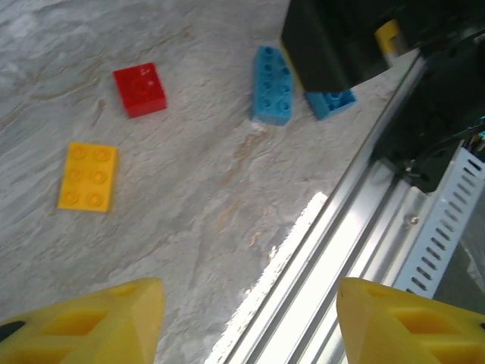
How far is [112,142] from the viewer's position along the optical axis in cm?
23.4

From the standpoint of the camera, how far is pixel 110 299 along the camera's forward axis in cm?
7.4

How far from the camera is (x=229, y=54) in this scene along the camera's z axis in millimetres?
269

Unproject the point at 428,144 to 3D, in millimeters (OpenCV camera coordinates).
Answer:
(176, -37, 285)

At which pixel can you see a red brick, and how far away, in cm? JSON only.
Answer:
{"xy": [140, 89], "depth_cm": 22.4}

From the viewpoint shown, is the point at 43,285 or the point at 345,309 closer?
the point at 345,309

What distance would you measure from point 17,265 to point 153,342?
18.0cm

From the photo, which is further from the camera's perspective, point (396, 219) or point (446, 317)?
point (396, 219)

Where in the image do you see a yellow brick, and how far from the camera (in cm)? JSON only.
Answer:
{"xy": [88, 176], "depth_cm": 20.7}

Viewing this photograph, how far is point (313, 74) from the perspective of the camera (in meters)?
0.17

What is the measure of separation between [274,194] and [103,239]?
0.14 meters

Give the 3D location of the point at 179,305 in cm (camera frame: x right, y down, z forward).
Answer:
(-5.0, 9.3, 22.3)

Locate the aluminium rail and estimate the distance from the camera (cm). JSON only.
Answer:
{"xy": [341, 250], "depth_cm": 25.8}

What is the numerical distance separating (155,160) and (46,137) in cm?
8.3

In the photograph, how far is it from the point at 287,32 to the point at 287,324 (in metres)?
0.21

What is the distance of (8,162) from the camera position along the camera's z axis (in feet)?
0.71

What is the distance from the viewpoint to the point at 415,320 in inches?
2.74

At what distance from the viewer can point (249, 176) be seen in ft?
0.83

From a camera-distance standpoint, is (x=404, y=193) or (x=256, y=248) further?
(x=404, y=193)

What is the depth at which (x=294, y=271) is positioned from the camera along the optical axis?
0.807ft
